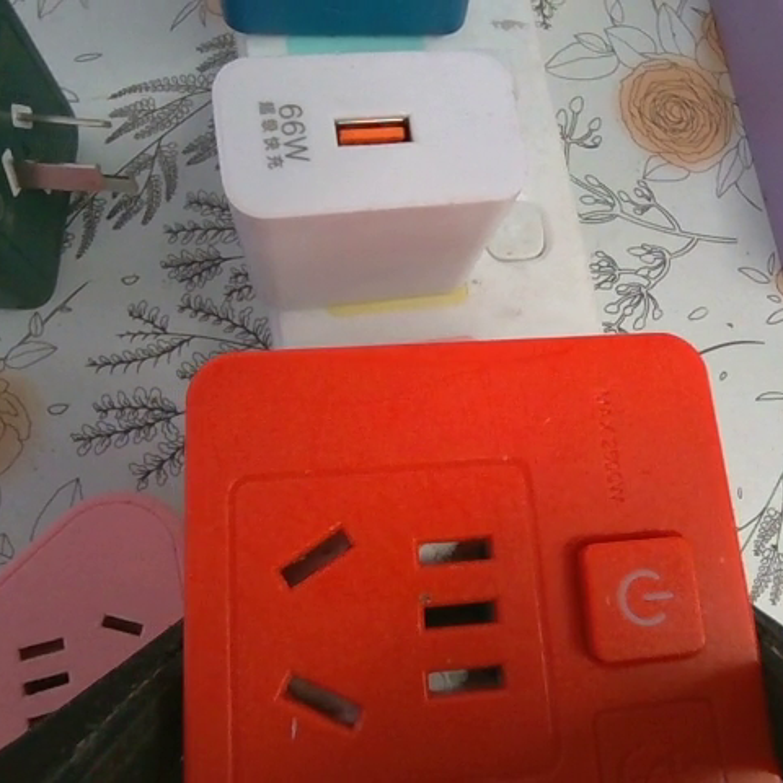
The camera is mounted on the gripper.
If only the white charger can move, must it move right to line up with the gripper? Answer yes or no. yes
Toward the pink adapter: must the white charger shift left or right in the frame? left
To land on the pink adapter, should the white charger move up or down on screen? down
